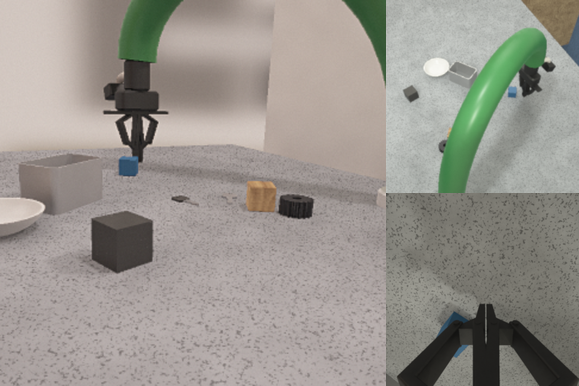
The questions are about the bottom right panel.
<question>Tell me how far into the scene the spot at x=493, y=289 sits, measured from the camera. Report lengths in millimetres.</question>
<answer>127 mm.</answer>
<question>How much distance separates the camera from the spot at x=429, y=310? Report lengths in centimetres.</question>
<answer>13.8 cm.</answer>
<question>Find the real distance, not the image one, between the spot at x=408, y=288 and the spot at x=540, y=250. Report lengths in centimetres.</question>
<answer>13.7 cm.</answer>
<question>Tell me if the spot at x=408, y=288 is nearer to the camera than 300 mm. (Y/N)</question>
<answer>Y.</answer>
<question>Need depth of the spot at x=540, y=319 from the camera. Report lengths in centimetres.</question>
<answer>13.9 cm.</answer>
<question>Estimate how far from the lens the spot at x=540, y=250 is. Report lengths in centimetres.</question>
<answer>11.2 cm.</answer>
